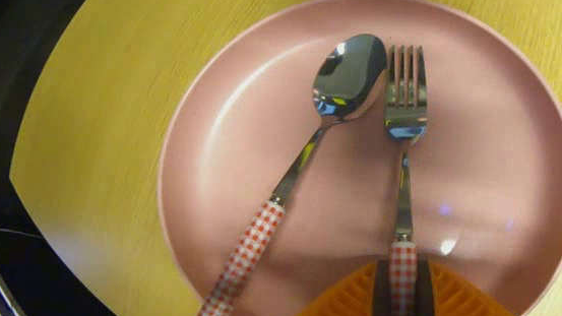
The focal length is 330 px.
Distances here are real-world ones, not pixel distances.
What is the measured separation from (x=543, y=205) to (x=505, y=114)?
54mm

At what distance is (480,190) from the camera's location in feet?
0.43

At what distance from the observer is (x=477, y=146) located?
134 mm

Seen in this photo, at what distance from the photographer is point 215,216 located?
0.18 m

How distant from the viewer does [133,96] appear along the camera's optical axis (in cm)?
24.0

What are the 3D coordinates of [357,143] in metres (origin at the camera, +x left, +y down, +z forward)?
(-0.037, -0.008, 0.158)

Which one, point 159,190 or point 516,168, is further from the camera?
point 159,190

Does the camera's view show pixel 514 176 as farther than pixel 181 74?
No

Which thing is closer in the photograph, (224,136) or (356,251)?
(356,251)

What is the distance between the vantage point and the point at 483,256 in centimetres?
12.3

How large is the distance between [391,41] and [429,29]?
0.02 m

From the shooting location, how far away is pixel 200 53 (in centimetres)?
22.1

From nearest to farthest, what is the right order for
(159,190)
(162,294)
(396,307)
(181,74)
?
(396,307) → (159,190) → (162,294) → (181,74)

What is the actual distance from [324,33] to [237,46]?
0.05 metres

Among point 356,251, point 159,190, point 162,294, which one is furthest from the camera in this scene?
point 162,294

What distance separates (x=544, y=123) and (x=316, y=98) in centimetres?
11.2

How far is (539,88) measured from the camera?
113 mm

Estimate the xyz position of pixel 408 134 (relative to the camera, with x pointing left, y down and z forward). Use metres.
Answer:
(-0.057, -0.012, 0.141)

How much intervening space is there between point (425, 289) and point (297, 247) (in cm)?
6.8

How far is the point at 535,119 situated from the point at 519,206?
0.159 ft

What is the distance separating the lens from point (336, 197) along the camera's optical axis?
15.7 centimetres

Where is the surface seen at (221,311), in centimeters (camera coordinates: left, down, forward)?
(3.5, 8.1, 14.2)

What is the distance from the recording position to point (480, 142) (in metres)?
0.13
